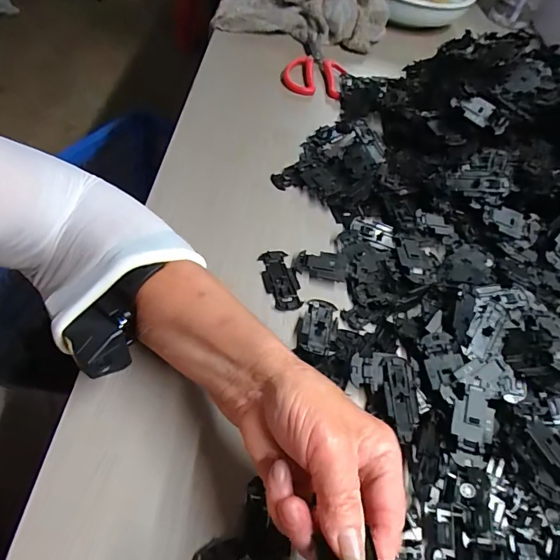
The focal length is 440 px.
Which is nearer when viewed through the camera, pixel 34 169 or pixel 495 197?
pixel 34 169

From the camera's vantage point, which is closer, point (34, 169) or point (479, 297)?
point (34, 169)

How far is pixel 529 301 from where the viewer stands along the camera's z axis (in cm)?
40.0

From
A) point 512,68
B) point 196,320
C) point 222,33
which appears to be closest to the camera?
point 196,320

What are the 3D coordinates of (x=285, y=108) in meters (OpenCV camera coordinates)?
(0.007, -0.231, 0.587)

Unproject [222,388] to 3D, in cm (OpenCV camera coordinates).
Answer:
(-3.5, 6.6, 26.6)

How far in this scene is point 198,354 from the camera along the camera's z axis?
0.277 meters

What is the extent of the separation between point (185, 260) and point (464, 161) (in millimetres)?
325

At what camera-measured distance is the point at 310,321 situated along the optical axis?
37.2 cm

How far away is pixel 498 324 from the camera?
380 mm

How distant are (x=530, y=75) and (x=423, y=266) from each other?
27.3 centimetres

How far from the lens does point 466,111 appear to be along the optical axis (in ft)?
1.507

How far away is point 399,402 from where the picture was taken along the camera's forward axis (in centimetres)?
33.3

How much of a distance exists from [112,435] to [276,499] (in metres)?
0.123

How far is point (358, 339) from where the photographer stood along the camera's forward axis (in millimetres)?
371

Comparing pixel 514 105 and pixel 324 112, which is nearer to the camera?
pixel 514 105

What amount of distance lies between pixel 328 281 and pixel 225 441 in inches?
6.67

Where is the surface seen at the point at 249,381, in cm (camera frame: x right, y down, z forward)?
(-1.8, 6.0, 25.7)

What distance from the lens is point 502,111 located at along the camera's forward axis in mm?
456

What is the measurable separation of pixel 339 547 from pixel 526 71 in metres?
0.517

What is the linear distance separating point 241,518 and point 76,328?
0.534 ft

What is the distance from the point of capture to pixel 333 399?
0.241 metres

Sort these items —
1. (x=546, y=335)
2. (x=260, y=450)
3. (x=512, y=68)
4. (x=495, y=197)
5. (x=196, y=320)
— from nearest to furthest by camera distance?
(x=260, y=450) < (x=196, y=320) < (x=546, y=335) < (x=495, y=197) < (x=512, y=68)
